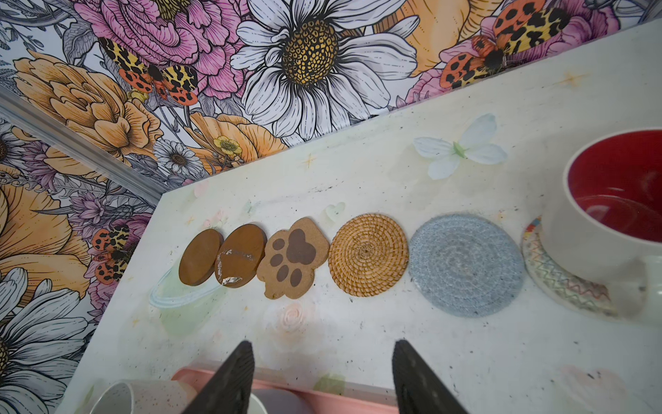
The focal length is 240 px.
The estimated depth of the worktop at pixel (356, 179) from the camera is 38.4 cm.
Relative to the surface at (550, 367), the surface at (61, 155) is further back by 36.8 cm.
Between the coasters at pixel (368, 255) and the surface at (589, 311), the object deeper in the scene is the coasters at pixel (368, 255).
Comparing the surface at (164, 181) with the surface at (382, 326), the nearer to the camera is the surface at (382, 326).
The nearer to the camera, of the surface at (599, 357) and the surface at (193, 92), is the surface at (599, 357).
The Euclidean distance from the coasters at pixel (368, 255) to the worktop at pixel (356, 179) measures 12.8 cm.
